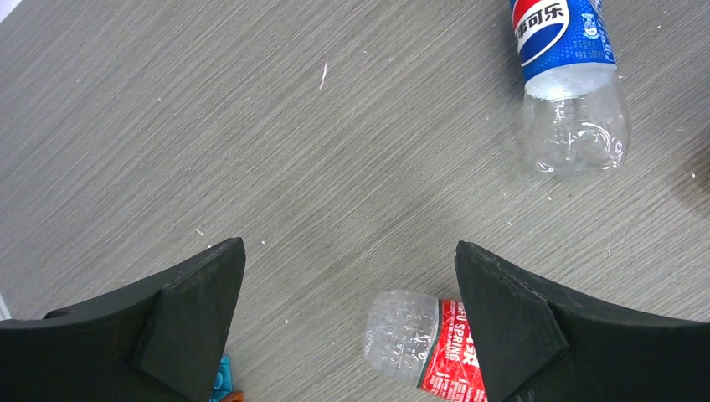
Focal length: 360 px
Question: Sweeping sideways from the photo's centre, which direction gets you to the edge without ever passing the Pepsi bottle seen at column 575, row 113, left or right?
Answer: left

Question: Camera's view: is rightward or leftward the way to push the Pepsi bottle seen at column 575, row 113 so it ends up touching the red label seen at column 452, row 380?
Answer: leftward

